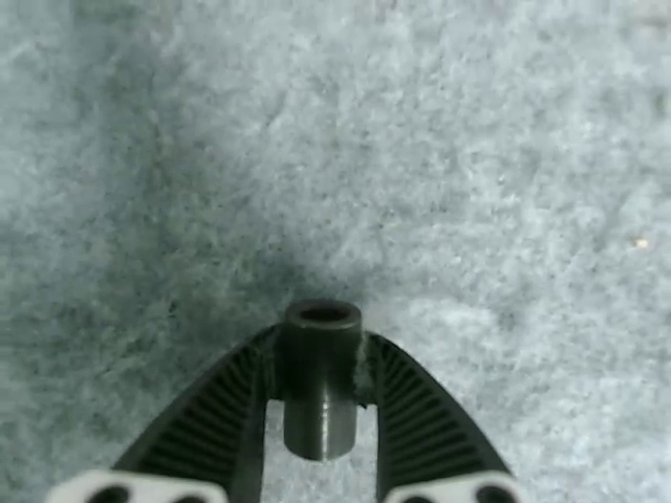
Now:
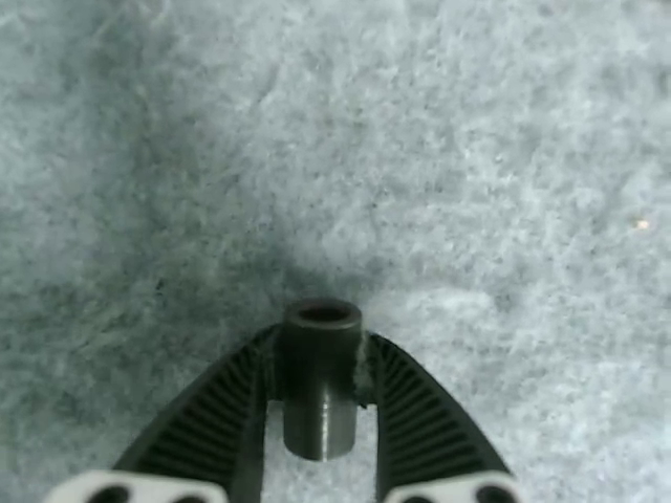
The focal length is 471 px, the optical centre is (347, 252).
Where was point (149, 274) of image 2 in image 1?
[162, 295]
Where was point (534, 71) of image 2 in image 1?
[534, 95]
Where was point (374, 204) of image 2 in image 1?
[381, 225]
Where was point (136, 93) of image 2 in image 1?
[148, 119]
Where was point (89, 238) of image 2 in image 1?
[103, 261]
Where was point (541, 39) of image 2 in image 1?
[541, 63]
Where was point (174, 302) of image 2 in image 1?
[186, 321]
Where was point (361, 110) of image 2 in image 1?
[367, 133]
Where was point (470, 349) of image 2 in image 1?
[475, 366]
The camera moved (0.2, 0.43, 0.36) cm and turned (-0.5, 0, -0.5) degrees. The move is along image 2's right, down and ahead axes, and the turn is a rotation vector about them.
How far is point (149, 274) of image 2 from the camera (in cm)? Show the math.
Same point in image 1: (162, 295)
Lens distortion: small
Without the rotation = (162, 295) rotated by (0.5, 0, 0.5) degrees = (162, 289)
Parallax in y = 289 - 274 = 15 px
Pixels from centre = 289 - 252 = 37 px
Depth = (focal length * move down - pixels from centre * move ahead) / parallax = (471 * 0.43 - 37 * 0.36) / 15 = (202.53 - 13.32) / 15 = 189.21 / 15 = 12.6 cm
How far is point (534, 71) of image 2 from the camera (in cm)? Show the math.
Same point in image 1: (534, 95)
Lens distortion: small
Without the rotation = (534, 95) rotated by (0.5, 0, 0.5) degrees = (536, 92)
Parallax in y = 92 - 71 = 21 px
Pixels from centre = 92 - 252 = -160 px
Depth = (focal length * move down - pixels from centre * move ahead) / parallax = (471 * 0.43 - (-160) * 0.36) / 21 = (202.53 - (-57.6)) / 21 = 260.13 / 21 = 12.4 cm
